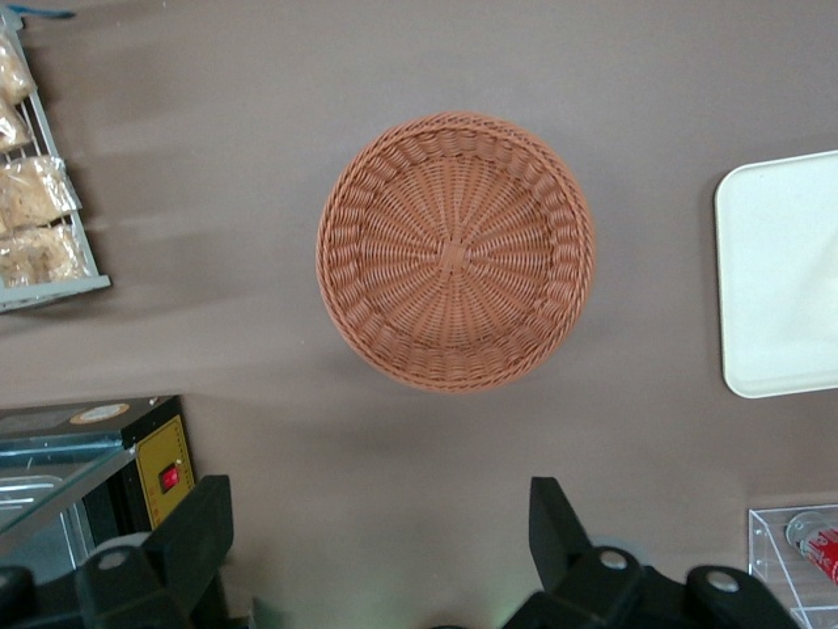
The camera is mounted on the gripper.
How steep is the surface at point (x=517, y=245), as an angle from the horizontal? 1°
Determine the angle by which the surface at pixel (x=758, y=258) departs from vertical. 90°
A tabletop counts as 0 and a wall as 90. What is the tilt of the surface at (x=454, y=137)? 62°
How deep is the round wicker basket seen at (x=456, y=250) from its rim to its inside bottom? 4.6 centimeters
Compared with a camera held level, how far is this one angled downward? 79°
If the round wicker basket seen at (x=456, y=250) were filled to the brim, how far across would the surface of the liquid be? 27.3 centimeters
